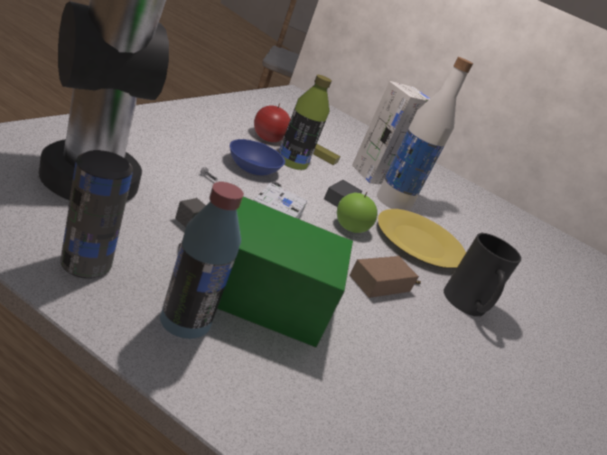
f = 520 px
<question>Which is nearer to us in this shot, point <267, 130> or the can at <95, 213>?</question>
<answer>The can at <95, 213>.</answer>
<question>Which is nearer to us in this shot, the box at <285, 273> or the mug at <481, 274>?</question>
<answer>The box.</answer>
<question>Which is nearer to us in this shot, point <287, 271> or the plate at <421, 237>?</question>
<answer>Point <287, 271>.</answer>
<question>Which is nearer to us in this shot, point <564, 218> or point <141, 48>?</question>
<answer>Point <141, 48>.</answer>
<question>Which is nearer to us in this shot, point <90, 143> or point <111, 249>?</question>
<answer>Point <111, 249>.</answer>
<question>Distance of point <490, 307> from the lens? Round it. Spell it out.</question>
<answer>Seventy-four centimetres.</answer>
